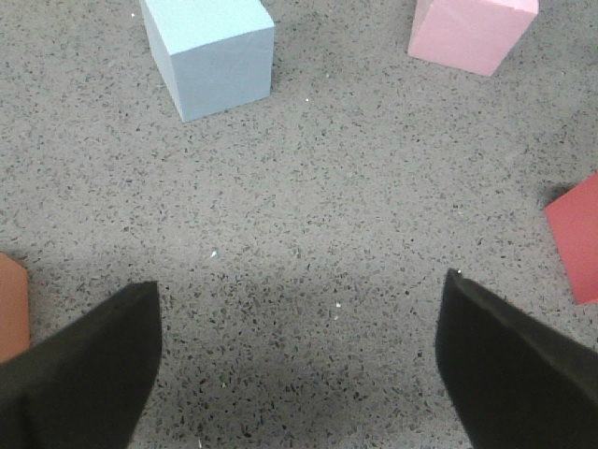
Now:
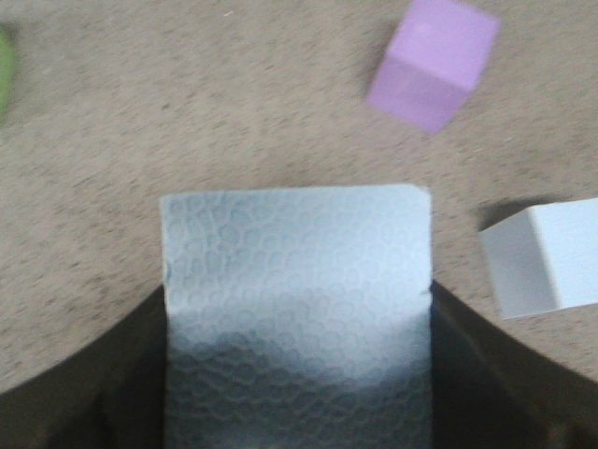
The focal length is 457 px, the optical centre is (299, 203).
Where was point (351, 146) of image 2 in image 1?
out of view
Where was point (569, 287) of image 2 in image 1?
out of view
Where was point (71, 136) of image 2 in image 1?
out of view
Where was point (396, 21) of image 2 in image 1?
out of view
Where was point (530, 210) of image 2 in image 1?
out of view
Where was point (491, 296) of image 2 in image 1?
out of view
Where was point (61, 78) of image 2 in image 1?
out of view
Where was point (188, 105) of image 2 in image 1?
out of view
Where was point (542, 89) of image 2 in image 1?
out of view
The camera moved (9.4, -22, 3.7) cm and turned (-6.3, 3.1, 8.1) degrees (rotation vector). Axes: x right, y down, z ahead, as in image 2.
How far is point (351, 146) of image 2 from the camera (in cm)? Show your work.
In image 1: out of view, so can't triangulate
Depth ~ 33.4 cm
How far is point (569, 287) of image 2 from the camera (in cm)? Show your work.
In image 1: out of view, so can't triangulate
Depth ~ 25.2 cm
